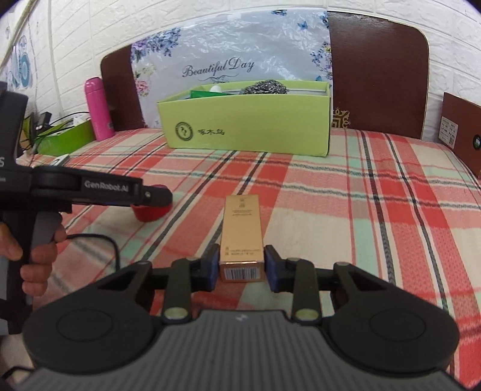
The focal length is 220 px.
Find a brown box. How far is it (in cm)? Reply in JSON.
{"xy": [241, 262], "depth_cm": 12.2}
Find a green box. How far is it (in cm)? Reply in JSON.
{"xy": [293, 122], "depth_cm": 28.8}
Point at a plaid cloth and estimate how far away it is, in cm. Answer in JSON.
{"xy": [391, 205], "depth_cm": 20.5}
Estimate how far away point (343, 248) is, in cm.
17.1
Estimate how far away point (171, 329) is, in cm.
4.9
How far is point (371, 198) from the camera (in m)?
0.22
